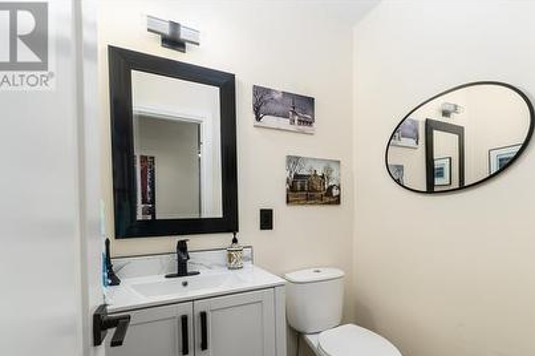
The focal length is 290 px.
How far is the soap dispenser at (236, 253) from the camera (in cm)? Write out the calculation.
Opposite edges: (234, 232), (235, 269)
Actual size ≈ 20.4 cm
Size in pixels = √((235 − 234)² + (269 − 232)²) = 37 px
Distance = focal length × actual size ÷ size in pixels = 290 × 20.4 ÷ 37 = 159.9 cm
